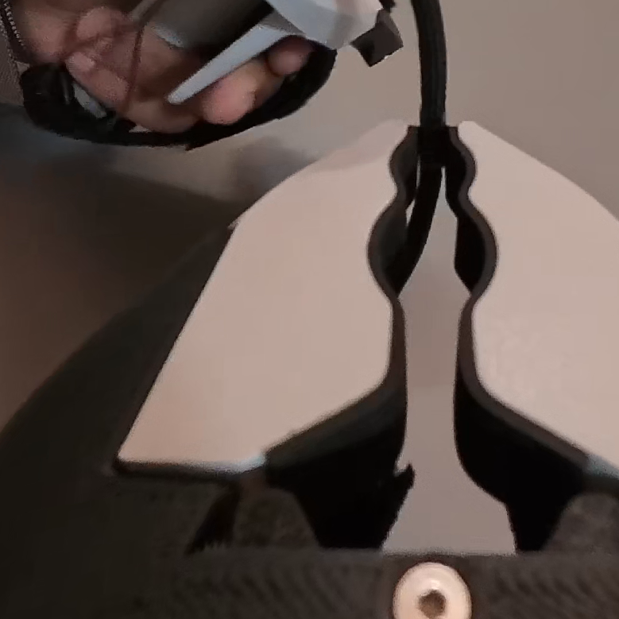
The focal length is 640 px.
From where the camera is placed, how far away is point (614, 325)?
78 mm

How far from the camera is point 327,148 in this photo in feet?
0.987

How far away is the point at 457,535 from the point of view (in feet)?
0.671

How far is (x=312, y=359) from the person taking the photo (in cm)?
8.0

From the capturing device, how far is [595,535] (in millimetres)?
61

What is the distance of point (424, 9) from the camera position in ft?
0.363
